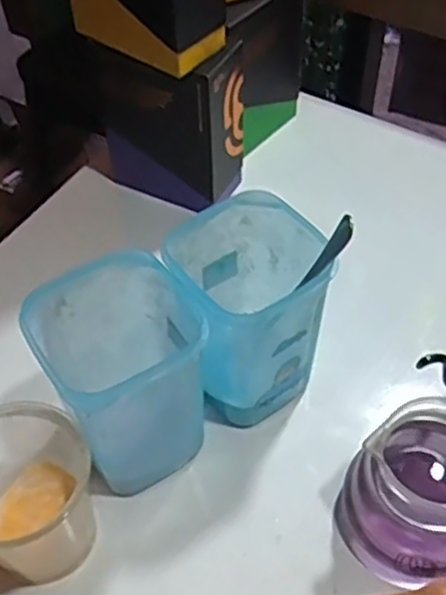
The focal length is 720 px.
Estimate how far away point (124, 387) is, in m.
0.446
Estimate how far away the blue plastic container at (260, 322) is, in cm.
53.2
